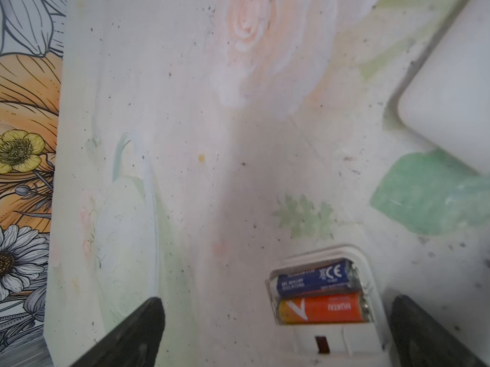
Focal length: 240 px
> When the orange battery at (322, 308) is dragged toward the photo's centre, which side of it leads, left or right?
left
> To slide the orange battery at (322, 308) toward the centre of the photo, which side of it should you push on, right or left?
right
> Working up from the photo's lower edge, would the blue battery at (314, 280) be met later than the small remote at (358, 342)?
yes
> After mirroring the image left-to-right, which would appear higher, the blue battery at (314, 280) or the small remote at (358, 342)?
the blue battery
